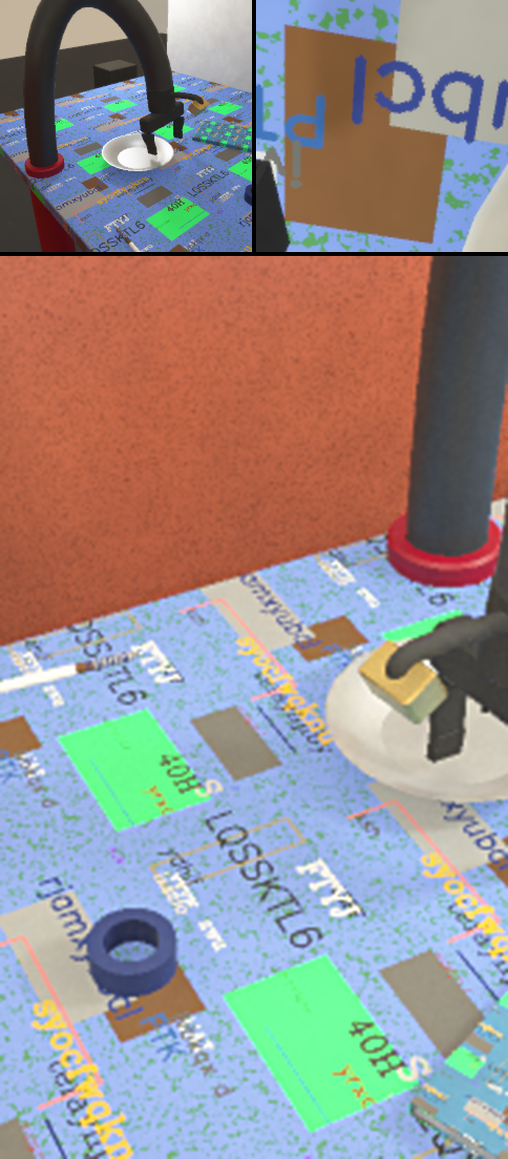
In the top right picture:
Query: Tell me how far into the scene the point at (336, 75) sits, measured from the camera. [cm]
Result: 14.9 centimeters.
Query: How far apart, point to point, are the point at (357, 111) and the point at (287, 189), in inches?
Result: 1.2 inches.
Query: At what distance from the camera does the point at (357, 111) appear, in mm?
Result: 152 millimeters.
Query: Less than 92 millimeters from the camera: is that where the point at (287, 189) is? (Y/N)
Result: N.
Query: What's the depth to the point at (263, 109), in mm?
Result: 157 millimeters.
